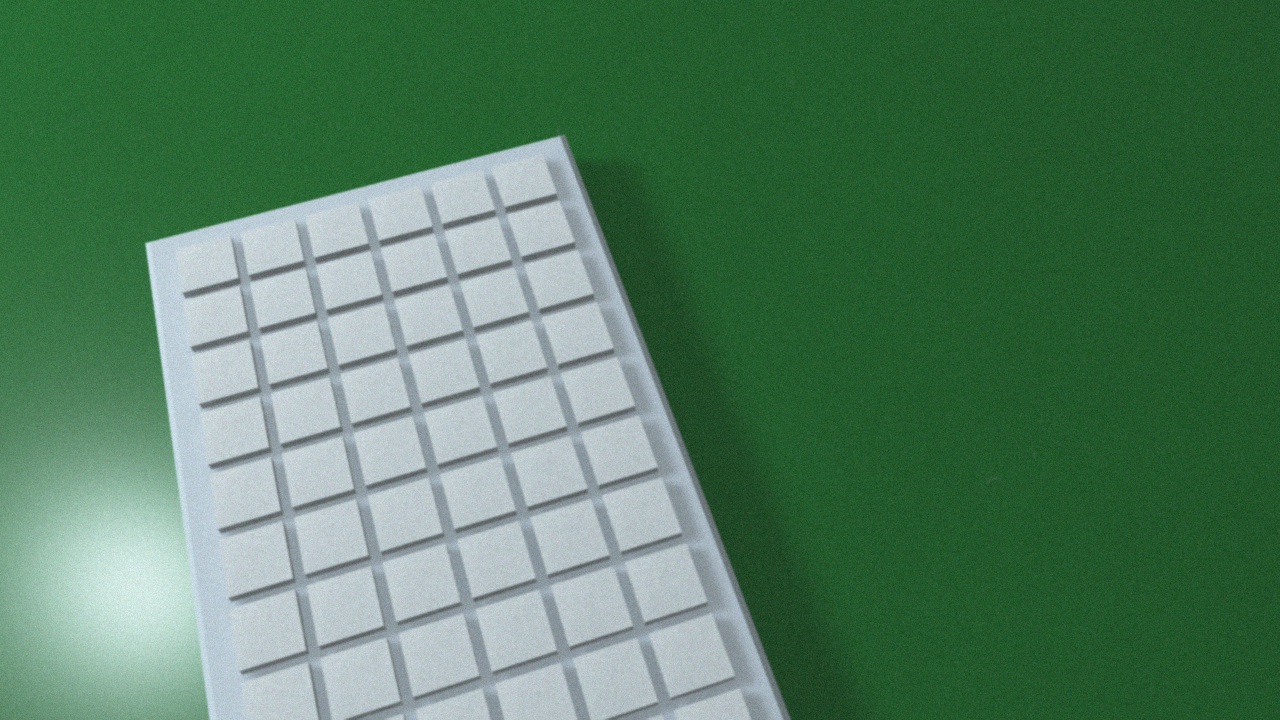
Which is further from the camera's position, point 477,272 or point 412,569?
point 477,272

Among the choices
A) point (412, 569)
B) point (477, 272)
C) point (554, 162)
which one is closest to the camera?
point (412, 569)

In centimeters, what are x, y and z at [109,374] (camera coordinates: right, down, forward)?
(-15.4, 0.4, 34.0)

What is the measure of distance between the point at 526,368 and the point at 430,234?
0.188 feet

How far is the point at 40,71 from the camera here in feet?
1.321

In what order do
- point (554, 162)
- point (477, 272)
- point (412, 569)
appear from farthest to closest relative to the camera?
point (554, 162)
point (477, 272)
point (412, 569)

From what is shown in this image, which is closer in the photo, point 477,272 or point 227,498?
point 227,498

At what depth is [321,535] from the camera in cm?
29.5

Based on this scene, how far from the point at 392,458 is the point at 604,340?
0.214 ft

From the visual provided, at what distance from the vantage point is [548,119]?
387 millimetres

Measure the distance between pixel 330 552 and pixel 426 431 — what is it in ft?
0.134

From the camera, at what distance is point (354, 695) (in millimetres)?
274

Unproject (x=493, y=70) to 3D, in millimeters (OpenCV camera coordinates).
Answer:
(-50, -98, 399)

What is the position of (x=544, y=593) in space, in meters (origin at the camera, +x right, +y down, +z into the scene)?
(-0.024, 0.058, 0.289)

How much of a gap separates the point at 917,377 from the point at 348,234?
170 mm

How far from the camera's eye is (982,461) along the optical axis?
321 millimetres

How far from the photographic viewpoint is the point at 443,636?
28.1 cm

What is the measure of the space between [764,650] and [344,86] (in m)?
0.234

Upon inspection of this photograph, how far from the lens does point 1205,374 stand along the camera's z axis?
0.333 m

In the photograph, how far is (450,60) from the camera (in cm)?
40.2

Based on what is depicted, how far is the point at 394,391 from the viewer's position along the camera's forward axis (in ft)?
1.037

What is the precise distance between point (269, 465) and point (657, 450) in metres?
0.101

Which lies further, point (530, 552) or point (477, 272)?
point (477, 272)
